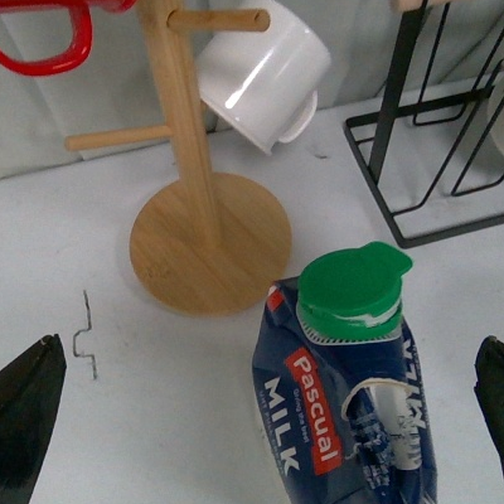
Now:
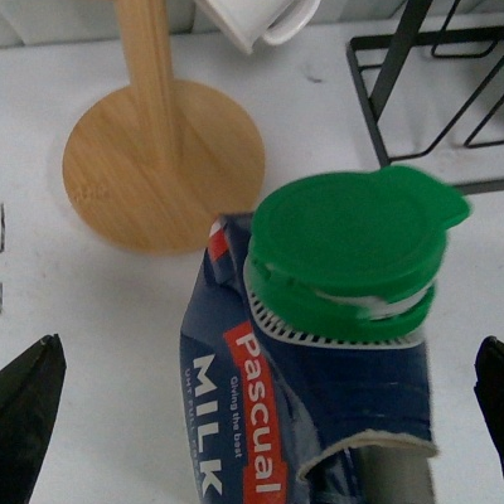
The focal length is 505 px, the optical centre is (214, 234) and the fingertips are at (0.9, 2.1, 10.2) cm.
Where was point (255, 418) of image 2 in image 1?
[314, 413]
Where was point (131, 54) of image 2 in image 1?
[184, 170]
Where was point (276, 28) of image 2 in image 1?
[286, 130]
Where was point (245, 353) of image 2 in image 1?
[300, 371]
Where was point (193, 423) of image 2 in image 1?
[271, 428]
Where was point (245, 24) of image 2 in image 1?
[263, 137]
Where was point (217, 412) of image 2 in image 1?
[287, 416]
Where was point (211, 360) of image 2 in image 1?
[277, 381]
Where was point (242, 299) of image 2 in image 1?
[295, 333]
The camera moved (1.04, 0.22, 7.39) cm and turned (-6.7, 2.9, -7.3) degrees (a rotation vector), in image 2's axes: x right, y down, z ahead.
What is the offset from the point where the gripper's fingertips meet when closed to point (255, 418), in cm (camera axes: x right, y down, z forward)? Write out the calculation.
In image 1: (314, 413)
Lens distortion: small
Without the rotation = (314, 413) rotated by (6.7, -2.9, 7.3) degrees = (266, 357)
Shift in y = 357 - 418 = -61 px
Pixels from centre = 357 - 234 = 123 px
Depth = (focal length × move down - pixels from centre × move ahead) / shift = (505 × 0.22 - 123 × 7.39) / (-61) = (111.1 - 908.97) / (-61) = -797.87 / (-61) = 13.1 cm
Right of the camera = (x - centre x) × depth / focal length = (255 - 214) × 13.1 / 505 = 1.1 cm
Down from the camera = (y - centre y) × depth / focal length = (418 - 234) × 13.1 / 505 = 4.8 cm
From the fingertips = (right, down, depth) - fingertips = (1.1, 4.8, 13.1) - (0.9, 2.1, 10.2) = (0.2, 2.7, 2.9) cm
Between the fingers? no
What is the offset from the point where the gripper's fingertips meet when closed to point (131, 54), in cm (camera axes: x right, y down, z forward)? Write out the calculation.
In image 1: (184, 170)
Lens distortion: small
Without the rotation = (184, 170) rotated by (6.7, -2.9, 7.3) degrees = (170, 104)
Shift in y = 104 - 54 = 50 px
Pixels from centre = 104 - 234 = -130 px
Depth = (focal length × move down - pixels from centre × move ahead) / shift = (505 × 0.22 - (-130) × 7.39) / 50 = (111.1 - (-960.7)) / 50 = 1071.8 / 50 = 21.4 cm
Right of the camera = (x - centre x) × depth / focal length = (131 - 214) × 21.4 / 505 = -3.5 cm
Down from the camera = (y - centre y) × depth / focal length = (54 - 234) × 21.4 / 505 = -7.6 cm
From the fingertips = (right, down, depth) - fingertips = (-3.5, -7.6, 21.4) - (0.9, 2.1, 10.2) = (-4.4, -9.7, 11.2) cm
Between the fingers? no
